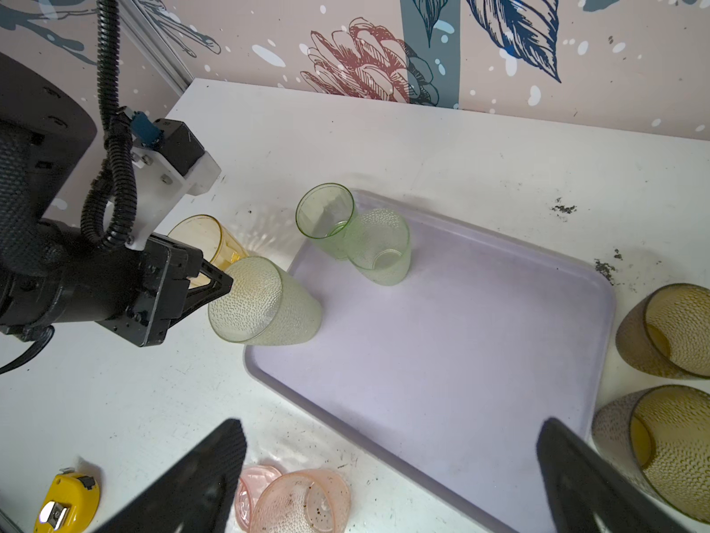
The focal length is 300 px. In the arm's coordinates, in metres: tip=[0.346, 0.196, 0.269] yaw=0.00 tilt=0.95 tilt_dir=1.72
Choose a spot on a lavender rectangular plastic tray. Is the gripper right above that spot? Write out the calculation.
Lavender rectangular plastic tray: at (438, 365)
Going straight down, the gripper lands at: (436, 425)
Gap right in the picture ≈ 0.007 m
Gap up in the picture ≈ 0.057 m
Picture right, in the arm's axes = (cos(yaw), sin(yaw)) = (cos(0.00), sin(0.00)) = (1.000, 0.000)
Picture up, in the arm's axes = (-sin(yaw), cos(yaw)) = (0.000, 1.000)
Move = gap right × picture right + gap up × picture up = 0.007 × (1.000, 0.000) + 0.057 × (0.000, 1.000) = (0.007, 0.057) m
Target = tip + move = (0.346, 0.196) + (0.007, 0.057) = (0.353, 0.253) m
Distance to move = √(0.007² + 0.057²) = 0.057 m
Lined up (within 0.02 m)? 0.057 ≥ 0.02, so no
